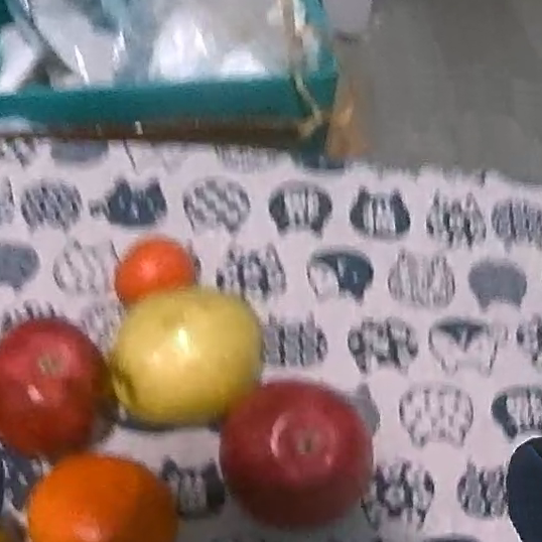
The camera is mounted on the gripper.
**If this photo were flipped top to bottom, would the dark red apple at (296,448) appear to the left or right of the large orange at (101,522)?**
right

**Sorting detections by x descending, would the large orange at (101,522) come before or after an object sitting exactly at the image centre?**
after

